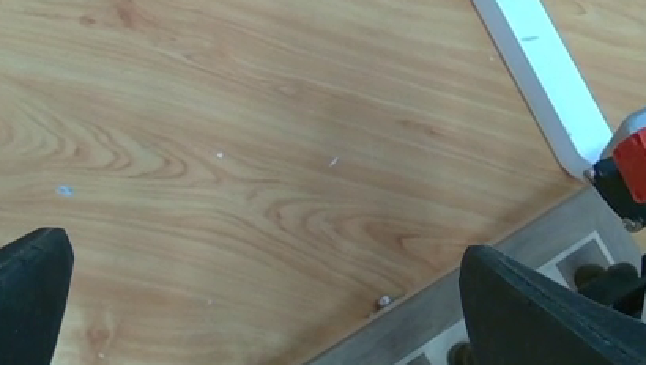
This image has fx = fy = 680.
- What's the range from the camera to pixel (155,136) in millimetres? No need to be exact.
- Pixel (155,136) sits about 357mm away.
- What's the range from the camera to pixel (155,27) in millimetres? No need to be exact.
- Pixel (155,27) sits about 369mm away.
- What's the range from the camera to pixel (0,214) in millimetres? No need to be exact.
- Pixel (0,214) sits about 325mm away.
